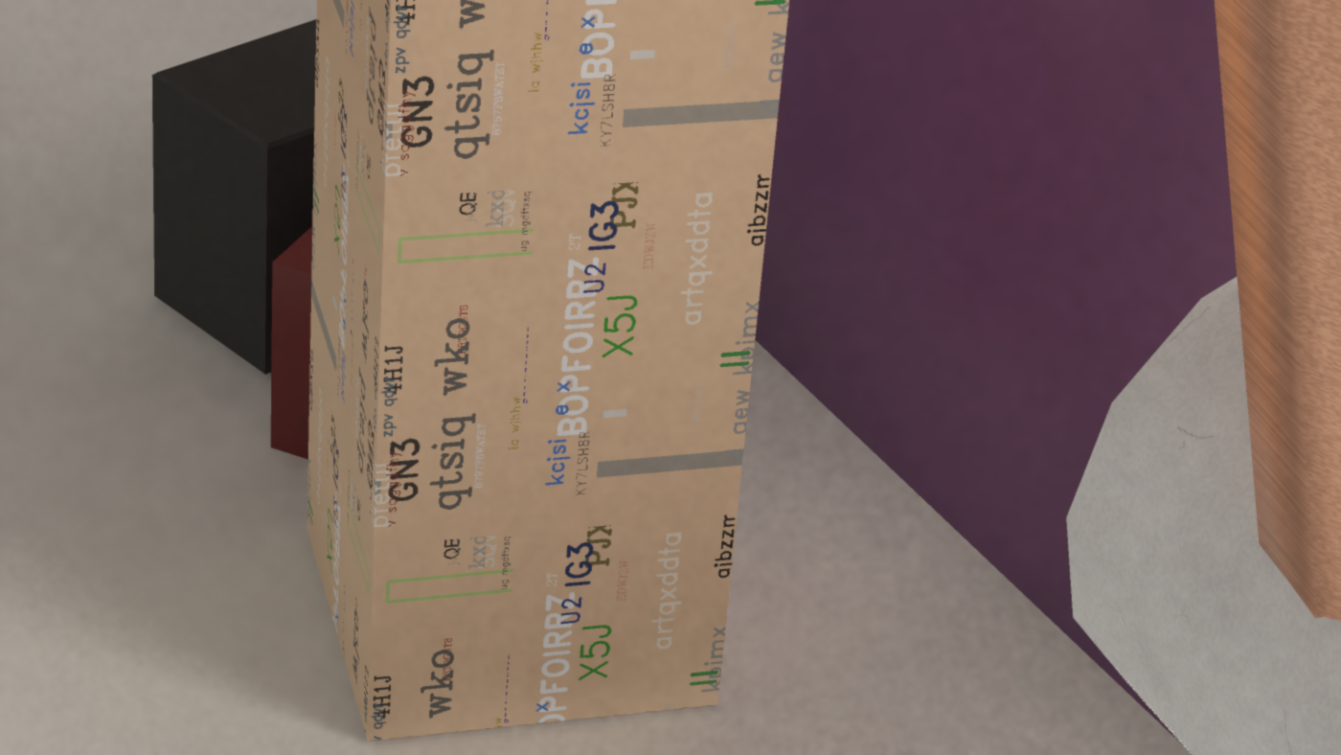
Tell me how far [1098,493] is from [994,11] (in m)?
0.196

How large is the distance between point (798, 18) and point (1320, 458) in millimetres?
316

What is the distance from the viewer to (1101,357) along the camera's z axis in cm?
65.2

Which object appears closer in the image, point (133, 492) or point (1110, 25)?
point (1110, 25)

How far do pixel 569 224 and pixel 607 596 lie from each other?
0.082m

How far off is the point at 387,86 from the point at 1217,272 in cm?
15.6

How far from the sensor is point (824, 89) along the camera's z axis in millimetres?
719

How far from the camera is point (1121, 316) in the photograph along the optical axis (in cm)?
64.4

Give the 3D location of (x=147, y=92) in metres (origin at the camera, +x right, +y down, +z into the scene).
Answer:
(-0.130, -0.071, 0.846)

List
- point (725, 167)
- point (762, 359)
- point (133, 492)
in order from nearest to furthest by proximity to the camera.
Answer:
point (725, 167) < point (133, 492) < point (762, 359)

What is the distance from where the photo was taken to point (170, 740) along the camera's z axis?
636 millimetres

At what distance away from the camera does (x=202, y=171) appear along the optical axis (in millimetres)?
733

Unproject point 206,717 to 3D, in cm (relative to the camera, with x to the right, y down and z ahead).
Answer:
(-8.7, 6.4, 64.3)

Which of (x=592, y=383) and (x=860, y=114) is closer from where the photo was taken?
(x=592, y=383)

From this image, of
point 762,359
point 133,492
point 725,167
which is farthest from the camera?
point 762,359

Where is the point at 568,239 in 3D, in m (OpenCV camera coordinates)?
(-0.018, -0.024, 0.590)

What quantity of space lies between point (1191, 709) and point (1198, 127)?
0.549ft

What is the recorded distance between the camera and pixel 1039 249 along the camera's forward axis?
26.07 inches

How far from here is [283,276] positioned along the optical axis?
69.6cm

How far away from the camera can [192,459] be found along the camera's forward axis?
2.342ft

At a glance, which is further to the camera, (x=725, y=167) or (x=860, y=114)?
(x=860, y=114)

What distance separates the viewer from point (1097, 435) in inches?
25.95

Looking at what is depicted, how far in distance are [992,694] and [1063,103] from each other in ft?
0.381
